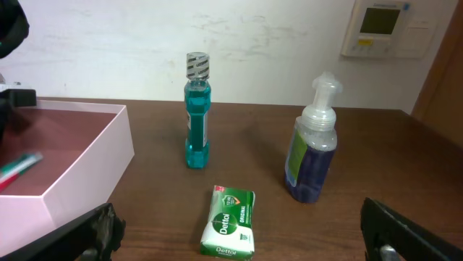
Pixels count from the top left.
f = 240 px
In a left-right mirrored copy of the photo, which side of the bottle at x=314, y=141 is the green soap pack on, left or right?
Right.
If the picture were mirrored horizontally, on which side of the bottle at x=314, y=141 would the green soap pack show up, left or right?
Right.
